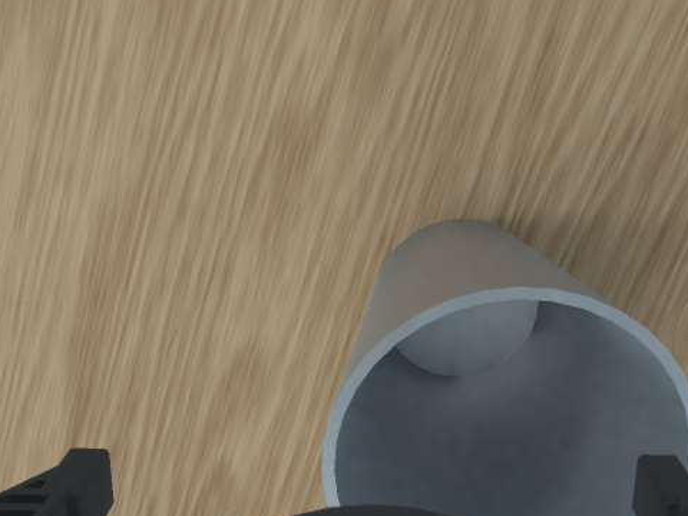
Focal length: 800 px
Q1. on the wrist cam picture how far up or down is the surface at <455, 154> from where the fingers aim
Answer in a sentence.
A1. The TCP, moving up or down in the tool frame to center on the surface at <455, 154>, needs to go 4.1 centimetres up.

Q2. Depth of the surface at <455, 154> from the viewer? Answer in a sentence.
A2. Measured from the camera, the surface at <455, 154> is 28.3 centimetres away.

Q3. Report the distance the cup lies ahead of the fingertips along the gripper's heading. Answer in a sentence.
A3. The forward offset of the cup from the gripper's fingertips along the gripper's axis is 11.7 centimetres.

